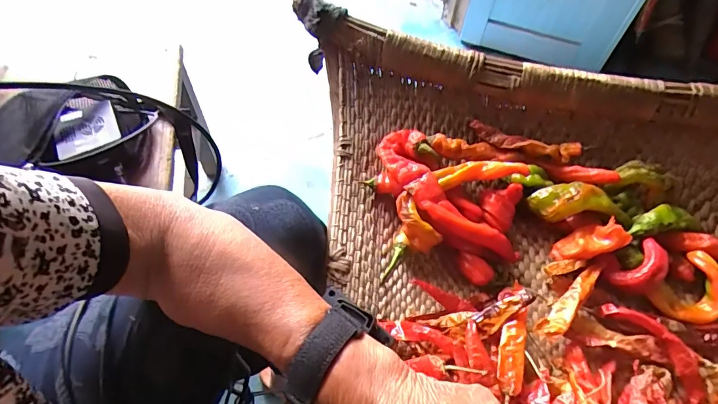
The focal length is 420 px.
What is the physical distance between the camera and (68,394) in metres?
0.331

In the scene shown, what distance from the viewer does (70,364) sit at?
341 mm

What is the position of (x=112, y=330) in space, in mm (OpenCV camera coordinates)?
(-197, 103, 337)

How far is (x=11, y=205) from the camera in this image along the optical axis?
0.212m

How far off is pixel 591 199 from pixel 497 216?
0.297 ft

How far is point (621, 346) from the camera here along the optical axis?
14.64 inches

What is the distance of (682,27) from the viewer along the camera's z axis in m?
1.096

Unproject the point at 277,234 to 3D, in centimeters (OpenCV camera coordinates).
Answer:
(-6.7, 2.7, 34.7)

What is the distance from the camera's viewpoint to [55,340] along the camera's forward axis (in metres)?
0.359

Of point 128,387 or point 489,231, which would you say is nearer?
point 128,387

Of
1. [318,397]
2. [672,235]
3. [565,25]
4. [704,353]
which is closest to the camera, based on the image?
[318,397]

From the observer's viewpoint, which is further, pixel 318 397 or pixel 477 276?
pixel 477 276

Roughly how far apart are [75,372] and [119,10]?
1.539 feet

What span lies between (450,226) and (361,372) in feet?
0.608

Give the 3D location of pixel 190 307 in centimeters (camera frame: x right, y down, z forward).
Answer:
(-11.7, 7.3, 29.3)

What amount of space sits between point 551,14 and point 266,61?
2.294 ft

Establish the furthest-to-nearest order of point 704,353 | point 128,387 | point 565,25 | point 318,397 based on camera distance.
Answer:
point 565,25, point 704,353, point 128,387, point 318,397

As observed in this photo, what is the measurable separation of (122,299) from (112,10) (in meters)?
0.436

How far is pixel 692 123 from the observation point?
43.5 centimetres

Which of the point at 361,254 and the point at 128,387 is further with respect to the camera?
the point at 361,254

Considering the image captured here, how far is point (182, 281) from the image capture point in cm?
28.6

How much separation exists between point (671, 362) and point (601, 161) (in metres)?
0.212

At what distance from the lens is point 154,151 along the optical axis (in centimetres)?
58.4
